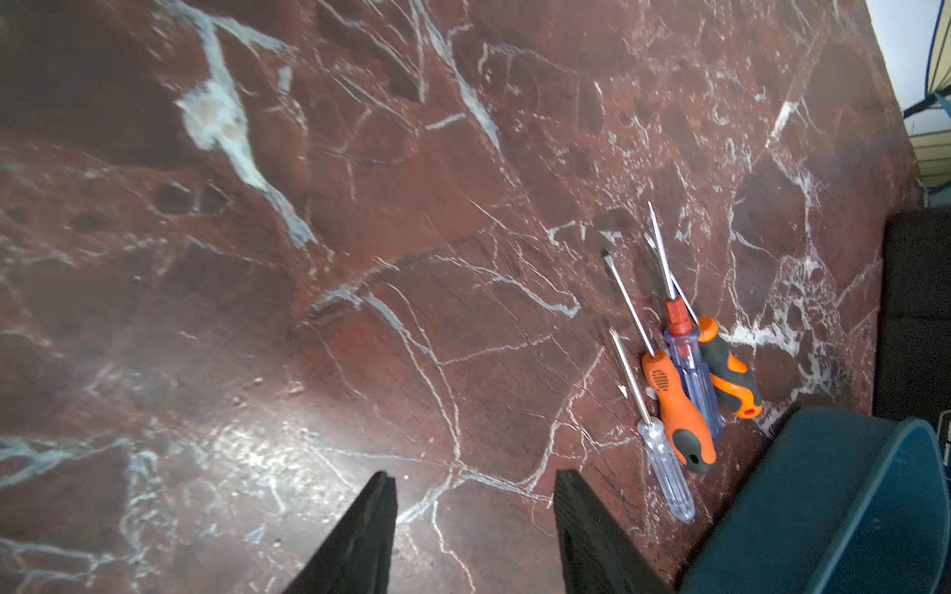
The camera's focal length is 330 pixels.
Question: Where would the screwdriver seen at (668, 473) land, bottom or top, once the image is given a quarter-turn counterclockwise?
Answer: top

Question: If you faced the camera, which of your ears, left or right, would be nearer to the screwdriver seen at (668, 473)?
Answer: left

